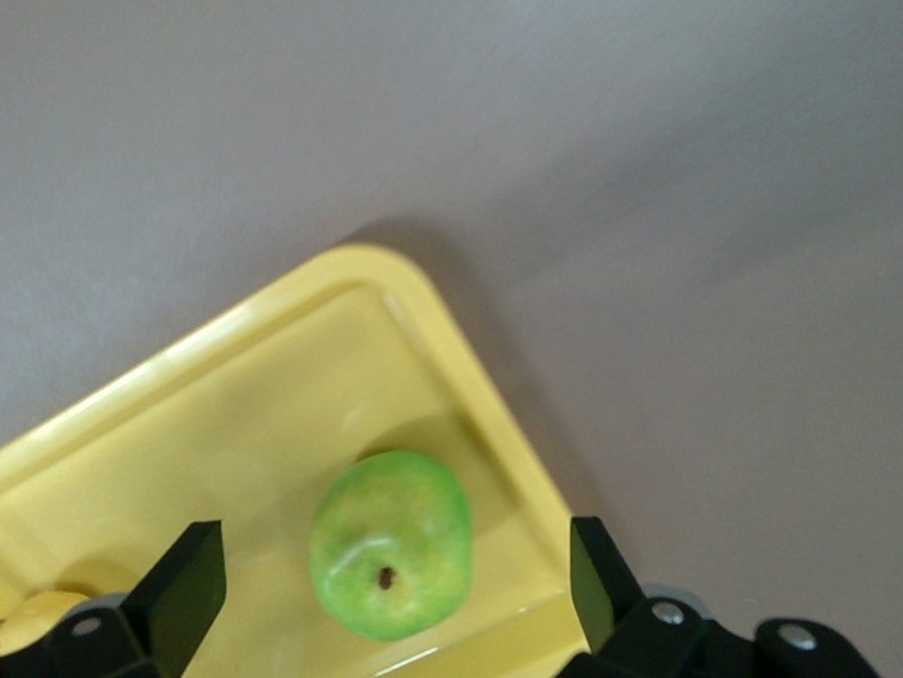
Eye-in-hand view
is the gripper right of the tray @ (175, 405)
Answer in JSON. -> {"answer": true}
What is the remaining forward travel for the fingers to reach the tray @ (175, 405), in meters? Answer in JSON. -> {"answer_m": 0.141}
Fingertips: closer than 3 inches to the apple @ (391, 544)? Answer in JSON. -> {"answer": false}
